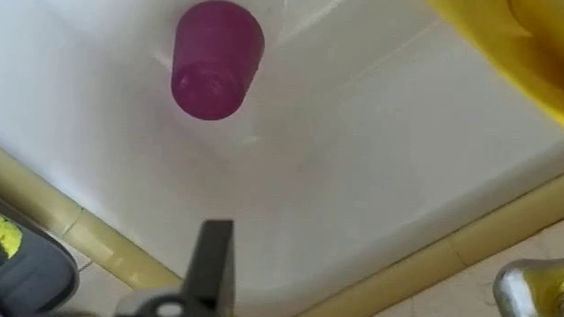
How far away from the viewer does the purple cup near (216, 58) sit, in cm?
About 51.1 cm
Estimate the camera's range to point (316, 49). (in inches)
About 23.0 in
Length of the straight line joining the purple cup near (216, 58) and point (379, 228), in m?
About 0.183 m
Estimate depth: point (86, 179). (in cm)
About 49.8 cm
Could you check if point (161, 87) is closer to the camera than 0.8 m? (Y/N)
Y
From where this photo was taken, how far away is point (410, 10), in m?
About 0.558 m
